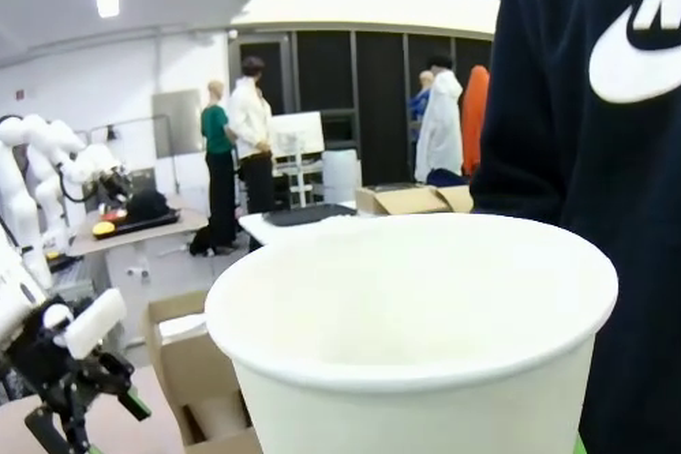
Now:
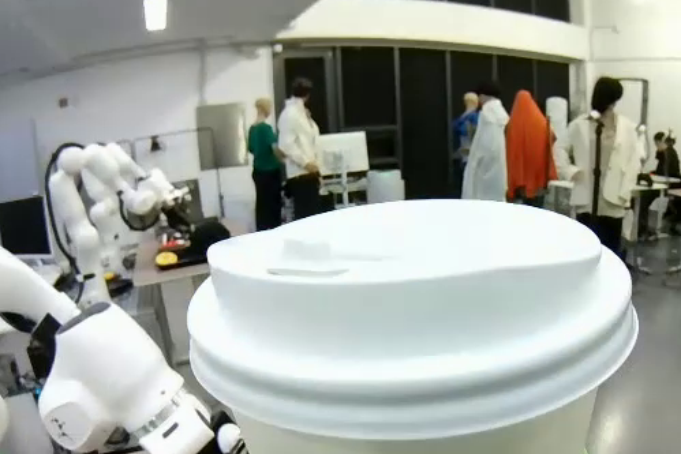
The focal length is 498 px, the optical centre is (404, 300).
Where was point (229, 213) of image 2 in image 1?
[186, 200]
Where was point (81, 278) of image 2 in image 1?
[20, 251]
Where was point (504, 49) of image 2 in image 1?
[462, 31]
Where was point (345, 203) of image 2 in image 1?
[301, 185]
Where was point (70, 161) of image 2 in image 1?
[8, 132]
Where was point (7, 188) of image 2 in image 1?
out of view
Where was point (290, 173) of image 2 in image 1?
[241, 153]
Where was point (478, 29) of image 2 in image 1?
[435, 11]
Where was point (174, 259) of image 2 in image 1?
[110, 228]
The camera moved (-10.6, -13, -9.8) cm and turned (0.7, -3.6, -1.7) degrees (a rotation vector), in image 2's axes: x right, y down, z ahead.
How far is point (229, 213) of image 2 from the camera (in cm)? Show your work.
Match in image 1: (186, 200)
Lens distortion: too large to triangulate
Estimated depth ≈ 602.9 cm
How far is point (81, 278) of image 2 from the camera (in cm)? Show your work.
Match in image 1: (20, 251)
Lens distortion: too large to triangulate
Estimated depth ≈ 181.9 cm
